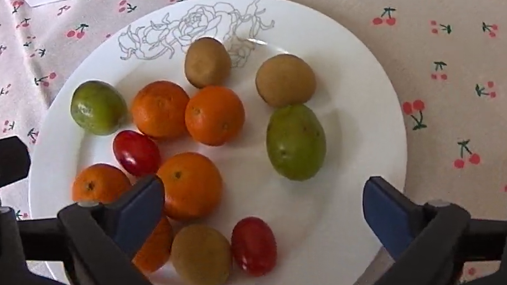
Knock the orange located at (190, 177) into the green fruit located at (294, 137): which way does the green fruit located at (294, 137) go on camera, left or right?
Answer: right
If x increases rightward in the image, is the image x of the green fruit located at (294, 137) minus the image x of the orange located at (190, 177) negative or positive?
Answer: positive
